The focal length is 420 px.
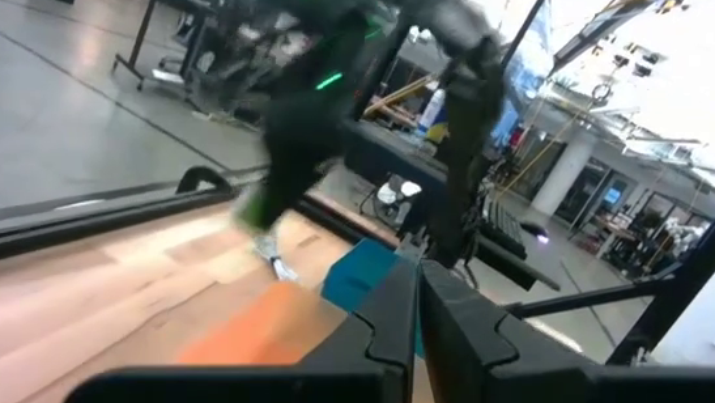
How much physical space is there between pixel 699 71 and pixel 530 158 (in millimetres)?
1647

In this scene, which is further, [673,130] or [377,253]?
[673,130]

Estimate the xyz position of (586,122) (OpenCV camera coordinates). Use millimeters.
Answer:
(2300, -795, 4129)

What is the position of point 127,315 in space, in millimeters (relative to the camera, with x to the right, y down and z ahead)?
(-206, 103, 387)

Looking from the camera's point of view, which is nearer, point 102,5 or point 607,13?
point 607,13

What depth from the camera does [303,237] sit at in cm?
71.1

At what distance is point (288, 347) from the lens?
0.379 meters

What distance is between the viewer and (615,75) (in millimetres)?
4004

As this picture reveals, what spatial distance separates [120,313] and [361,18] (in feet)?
1.069

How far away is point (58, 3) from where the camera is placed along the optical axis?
173.60 inches

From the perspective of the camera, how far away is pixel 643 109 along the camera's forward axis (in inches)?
156.53

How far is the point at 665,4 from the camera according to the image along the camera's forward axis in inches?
141.89

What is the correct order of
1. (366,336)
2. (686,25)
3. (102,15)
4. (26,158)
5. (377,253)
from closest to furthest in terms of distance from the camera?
(366,336), (377,253), (26,158), (686,25), (102,15)

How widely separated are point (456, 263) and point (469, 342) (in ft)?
2.246

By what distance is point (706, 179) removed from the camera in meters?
3.880

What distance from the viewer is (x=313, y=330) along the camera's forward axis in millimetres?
414

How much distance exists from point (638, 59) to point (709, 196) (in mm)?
1494

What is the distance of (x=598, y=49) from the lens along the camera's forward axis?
4021mm

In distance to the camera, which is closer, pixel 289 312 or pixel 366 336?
pixel 366 336

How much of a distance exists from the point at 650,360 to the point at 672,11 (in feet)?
13.882

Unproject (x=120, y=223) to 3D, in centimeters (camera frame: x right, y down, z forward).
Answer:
(-27.4, 2.5, 50.2)

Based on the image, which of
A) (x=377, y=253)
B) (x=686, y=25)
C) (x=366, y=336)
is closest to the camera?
(x=366, y=336)

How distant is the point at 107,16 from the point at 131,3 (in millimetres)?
306
